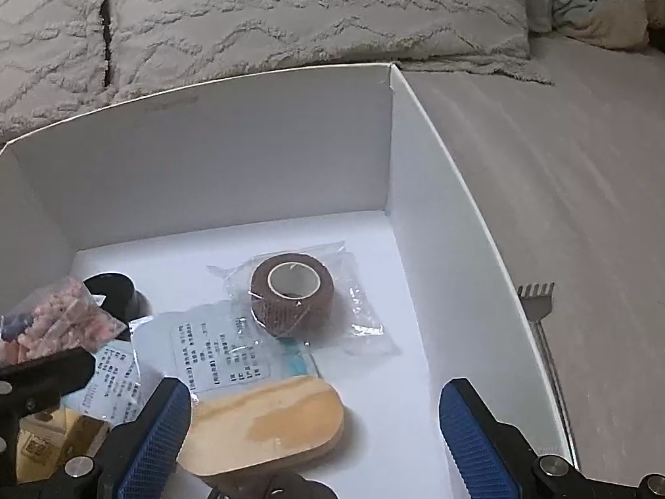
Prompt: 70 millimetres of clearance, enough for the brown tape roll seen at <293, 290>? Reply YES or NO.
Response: YES

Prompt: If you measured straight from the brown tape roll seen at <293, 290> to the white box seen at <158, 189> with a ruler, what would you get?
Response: around 124 millimetres

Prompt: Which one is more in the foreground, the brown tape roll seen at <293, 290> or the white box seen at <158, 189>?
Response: the brown tape roll

